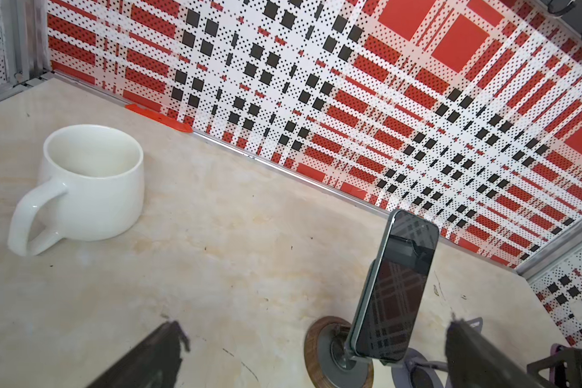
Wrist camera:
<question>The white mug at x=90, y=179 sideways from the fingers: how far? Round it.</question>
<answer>20 centimetres to the left</answer>
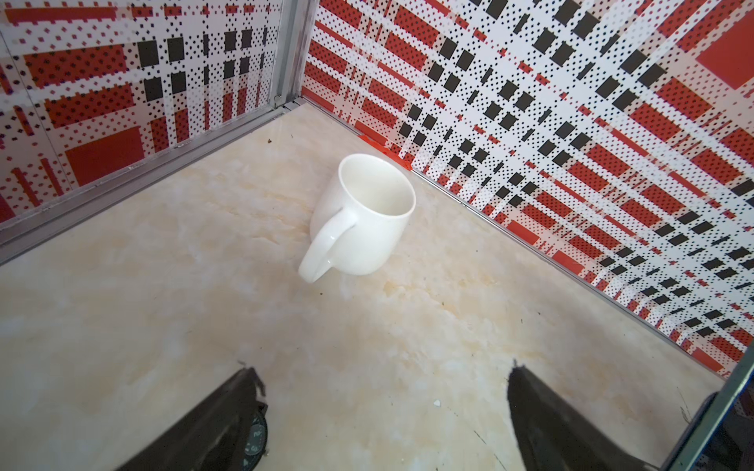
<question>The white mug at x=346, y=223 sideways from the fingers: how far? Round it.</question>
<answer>3 centimetres to the left</answer>
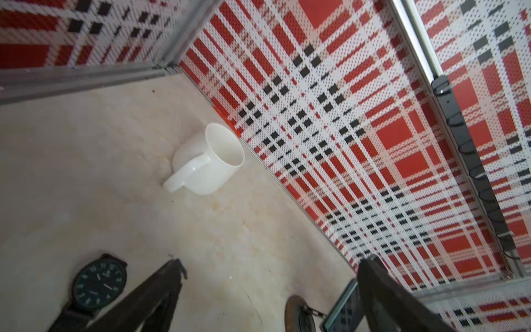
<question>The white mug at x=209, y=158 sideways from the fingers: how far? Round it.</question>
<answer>8 centimetres to the left</answer>
